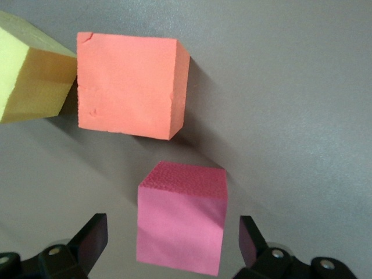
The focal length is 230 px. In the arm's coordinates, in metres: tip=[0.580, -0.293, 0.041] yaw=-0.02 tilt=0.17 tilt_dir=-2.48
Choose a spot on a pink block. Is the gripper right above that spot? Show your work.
Pink block: pixel (181, 224)
Spot straight below the gripper: (173, 227)
Error right in the picture: about 0.009 m
Error up in the picture: about 0.009 m
Picture right, in the arm's axes = (cos(yaw), sin(yaw)) = (cos(-0.02), sin(-0.02)) = (1.000, -0.020)
Picture up, in the arm's axes = (-sin(yaw), cos(yaw)) = (0.020, 1.000)
Move = error right * picture right + error up * picture up = 0.009 * (1.000, -0.020) + 0.009 * (0.020, 1.000) = (0.009, 0.009) m
New position = tip + move = (0.580, -0.293) + (0.009, 0.009) = (0.589, -0.284) m
Length of the move = sqrt(0.009^2 + 0.009^2) = 0.013 m
Lined up (within 0.02 m)? 0.013 < 0.02, so yes
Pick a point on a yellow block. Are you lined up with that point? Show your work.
Yellow block: pixel (26, 81)
Spot straight below the gripper: (173, 227)
Error right in the picture: about -0.099 m
Error up in the picture: about 0.105 m
Picture right, in the arm's axes = (cos(yaw), sin(yaw)) = (cos(-0.02), sin(-0.02)) = (1.000, -0.020)
Picture up, in the arm's axes = (-sin(yaw), cos(yaw)) = (0.020, 1.000)
Move = error right * picture right + error up * picture up = -0.099 * (1.000, -0.020) + 0.105 * (0.020, 1.000) = (-0.097, 0.107) m
New position = tip + move = (0.580, -0.293) + (-0.097, 0.107) = (0.483, -0.186) m
Length of the move = sqrt((-0.097)^2 + 0.107^2) = 0.144 m
Lined up (within 0.02 m)? 0.144 >= 0.02, so no
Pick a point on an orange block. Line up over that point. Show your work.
Orange block: pixel (131, 87)
Spot straight below the gripper: (173, 227)
Error right in the picture: about -0.020 m
Error up in the picture: about 0.099 m
Picture right, in the arm's axes = (cos(yaw), sin(yaw)) = (cos(-0.02), sin(-0.02)) = (1.000, -0.020)
Picture up, in the arm's axes = (-sin(yaw), cos(yaw)) = (0.020, 1.000)
Move = error right * picture right + error up * picture up = -0.020 * (1.000, -0.020) + 0.099 * (0.020, 1.000) = (-0.018, 0.099) m
New position = tip + move = (0.580, -0.293) + (-0.018, 0.099) = (0.562, -0.194) m
Length of the move = sqrt((-0.018)^2 + 0.099^2) = 0.101 m
Lined up before moving (within 0.02 m)? 0.101 >= 0.02, so no
